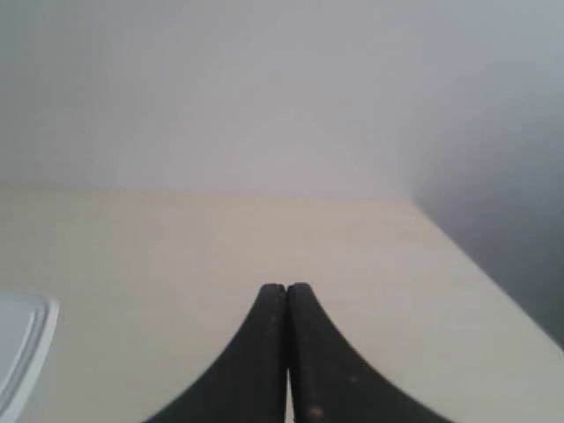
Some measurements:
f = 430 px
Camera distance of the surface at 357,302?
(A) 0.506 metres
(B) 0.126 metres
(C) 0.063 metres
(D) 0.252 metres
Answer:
A
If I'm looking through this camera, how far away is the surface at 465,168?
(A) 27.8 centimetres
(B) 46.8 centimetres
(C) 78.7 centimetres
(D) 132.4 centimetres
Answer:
C
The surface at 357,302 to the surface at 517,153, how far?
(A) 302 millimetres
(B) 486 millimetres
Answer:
B
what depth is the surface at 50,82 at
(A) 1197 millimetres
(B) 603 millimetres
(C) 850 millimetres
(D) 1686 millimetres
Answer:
B
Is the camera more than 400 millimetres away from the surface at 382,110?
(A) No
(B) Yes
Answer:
B
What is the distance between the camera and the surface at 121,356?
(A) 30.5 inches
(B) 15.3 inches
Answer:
B
